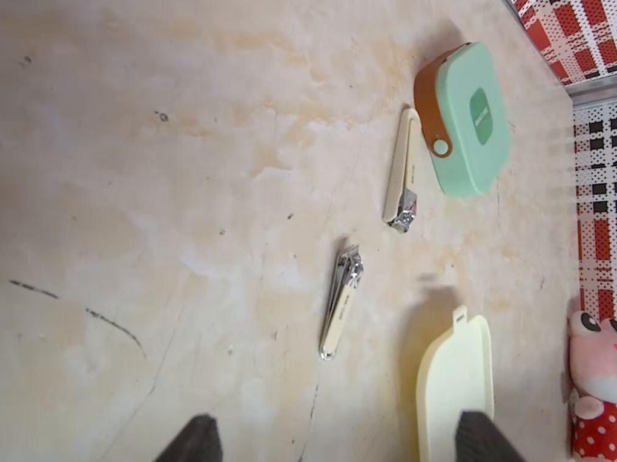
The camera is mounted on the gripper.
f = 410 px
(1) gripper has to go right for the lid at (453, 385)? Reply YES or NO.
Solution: YES.
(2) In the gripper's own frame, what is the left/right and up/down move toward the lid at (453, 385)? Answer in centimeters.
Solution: To line the gripper up with the lid at (453, 385) in its own frame, it should move 9.5 centimeters to the right and 18.0 centimeters down.
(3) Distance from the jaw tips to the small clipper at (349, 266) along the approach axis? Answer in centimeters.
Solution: 12.9 centimeters or so.
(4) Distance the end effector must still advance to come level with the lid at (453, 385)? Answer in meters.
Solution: About 0.167 meters.
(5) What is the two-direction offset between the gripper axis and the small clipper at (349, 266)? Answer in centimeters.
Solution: Go 0.8 centimeters to the right and 4.6 centimeters down.
